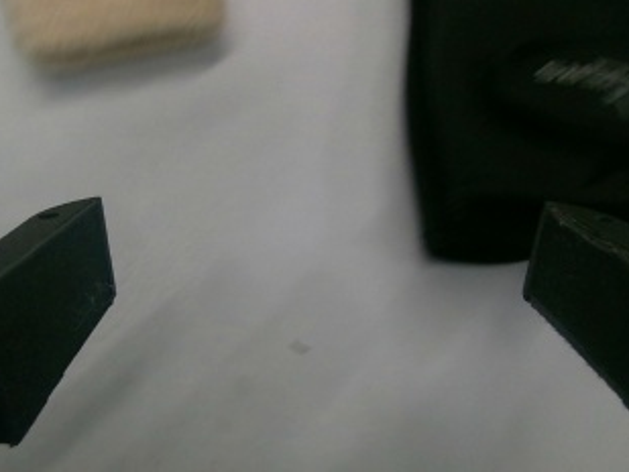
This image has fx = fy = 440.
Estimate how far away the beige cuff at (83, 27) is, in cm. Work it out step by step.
Actual size ~ 6.8 cm
Edges: (9, 27), (220, 27)
Size in the image = 220 - 9 = 211 px
Distance = focal length * actual size / size in the image = 440 * 6.8 / 211 = 14.2 cm
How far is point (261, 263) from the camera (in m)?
0.135
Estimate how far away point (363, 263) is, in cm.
13.8
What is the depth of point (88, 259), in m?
0.080
